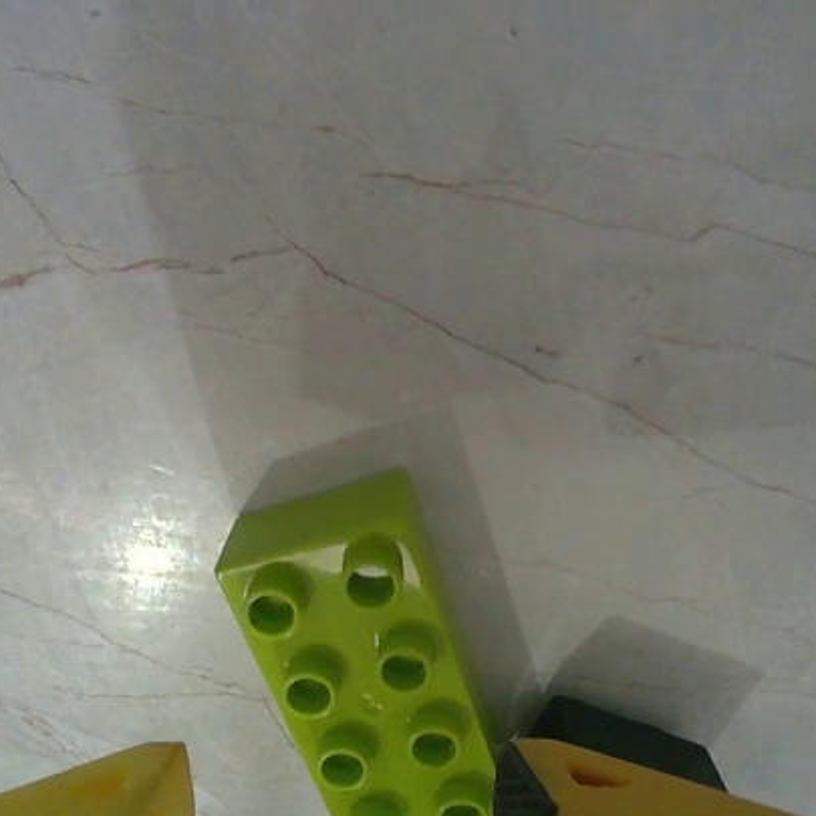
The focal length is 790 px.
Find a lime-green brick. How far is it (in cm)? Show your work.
Pixel: (353, 675)
Edges: (277, 701), (457, 642)
Span in pixels = sqrt((457 - 277)**2 + (701 - 642)**2) = 189 px
Physical span ~ 3.0 cm
Distance from the camera = focal length * physical span / span in pixels = 790 * 3.0 / 189 = 12.5 cm
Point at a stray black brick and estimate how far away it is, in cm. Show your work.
Pixel: (617, 730)
Edges: (540, 712), (712, 762)
Span in pixels = sqrt((712 - 540)**2 + (762 - 712)**2) = 179 px
Physical span ~ 3.2 cm
Distance from the camera = focal length * physical span / span in pixels = 790 * 3.2 / 179 = 14.1 cm
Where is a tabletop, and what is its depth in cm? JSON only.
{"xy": [605, 242], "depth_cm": 11.8}
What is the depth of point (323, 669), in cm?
12.6
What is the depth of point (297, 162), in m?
0.117
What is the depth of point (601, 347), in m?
0.124
